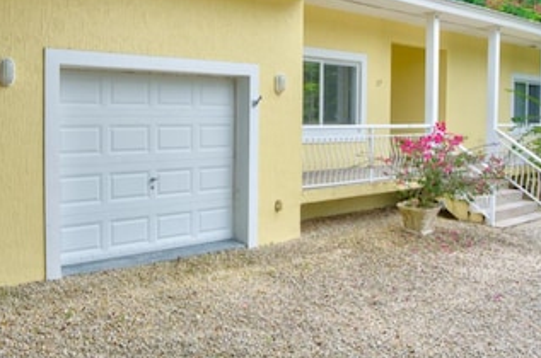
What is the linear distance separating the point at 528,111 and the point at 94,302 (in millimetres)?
12589

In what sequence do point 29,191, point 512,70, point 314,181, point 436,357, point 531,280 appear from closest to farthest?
point 436,357, point 29,191, point 531,280, point 314,181, point 512,70

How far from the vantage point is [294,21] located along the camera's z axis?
706cm

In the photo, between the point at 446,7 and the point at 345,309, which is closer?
the point at 345,309

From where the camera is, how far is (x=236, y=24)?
6.40 m

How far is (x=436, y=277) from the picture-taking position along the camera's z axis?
616cm

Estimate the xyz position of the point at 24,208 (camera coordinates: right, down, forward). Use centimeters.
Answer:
(-238, 29, 490)

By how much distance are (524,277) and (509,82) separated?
26.9 ft

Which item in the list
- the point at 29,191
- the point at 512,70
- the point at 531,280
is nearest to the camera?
the point at 29,191

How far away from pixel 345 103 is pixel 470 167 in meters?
2.51

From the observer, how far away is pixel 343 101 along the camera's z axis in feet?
32.5

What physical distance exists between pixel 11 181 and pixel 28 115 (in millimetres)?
656

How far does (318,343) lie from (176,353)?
3.54ft

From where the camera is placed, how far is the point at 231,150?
6.84 m

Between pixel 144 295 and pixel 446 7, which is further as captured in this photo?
pixel 446 7

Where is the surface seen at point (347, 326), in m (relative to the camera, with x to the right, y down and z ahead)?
(0.59, 1.20, 4.59)

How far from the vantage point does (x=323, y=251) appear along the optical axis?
6.96 metres

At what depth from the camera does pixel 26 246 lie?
496 cm

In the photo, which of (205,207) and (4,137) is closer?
(4,137)

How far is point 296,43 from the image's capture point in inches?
279

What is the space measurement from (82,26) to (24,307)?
9.02ft

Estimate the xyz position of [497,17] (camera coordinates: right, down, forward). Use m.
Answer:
(3.92, -2.87, 10.02)

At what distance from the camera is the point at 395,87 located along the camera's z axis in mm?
12791
